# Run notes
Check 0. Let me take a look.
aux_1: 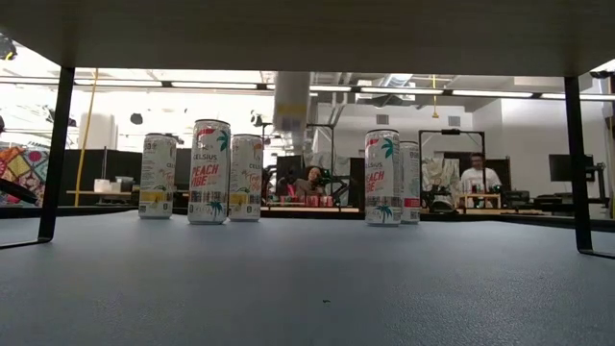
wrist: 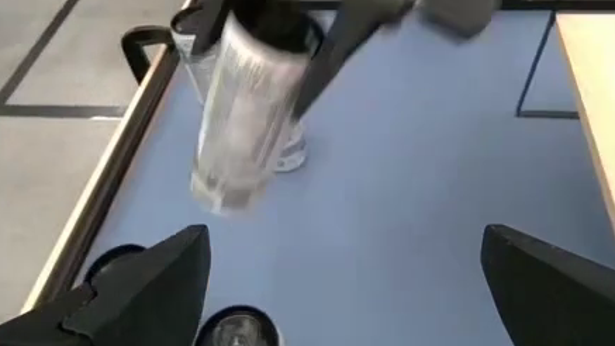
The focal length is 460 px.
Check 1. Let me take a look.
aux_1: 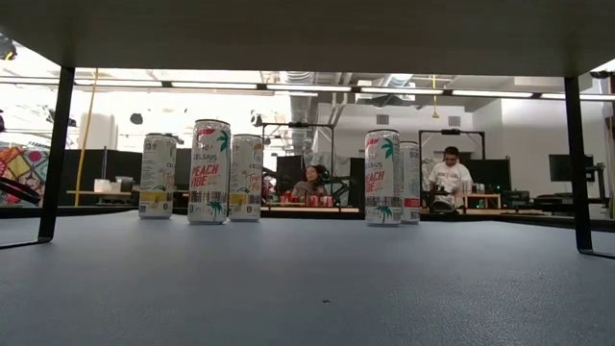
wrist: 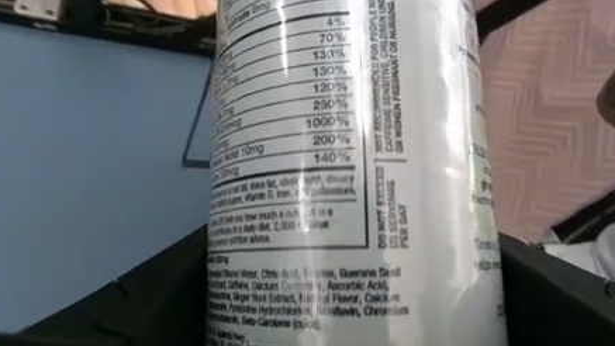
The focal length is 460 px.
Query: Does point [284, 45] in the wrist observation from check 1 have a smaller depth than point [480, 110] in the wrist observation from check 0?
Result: Yes
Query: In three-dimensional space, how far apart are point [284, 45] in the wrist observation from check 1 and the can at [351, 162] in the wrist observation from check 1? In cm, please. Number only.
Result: 2.4
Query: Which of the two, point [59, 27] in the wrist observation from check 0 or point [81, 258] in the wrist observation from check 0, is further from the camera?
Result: point [59, 27] in the wrist observation from check 0
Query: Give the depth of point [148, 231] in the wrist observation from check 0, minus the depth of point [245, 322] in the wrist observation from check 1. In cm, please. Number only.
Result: 50.6
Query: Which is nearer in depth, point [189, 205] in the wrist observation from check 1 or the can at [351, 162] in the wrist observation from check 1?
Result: can at [351, 162] in the wrist observation from check 1
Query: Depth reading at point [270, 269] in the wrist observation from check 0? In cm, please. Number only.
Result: 53.0
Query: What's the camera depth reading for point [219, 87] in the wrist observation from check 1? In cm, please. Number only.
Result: 9.0
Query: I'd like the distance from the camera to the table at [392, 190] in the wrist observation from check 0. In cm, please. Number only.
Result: 58.3
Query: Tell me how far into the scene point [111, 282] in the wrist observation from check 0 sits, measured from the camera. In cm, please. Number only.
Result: 7.5
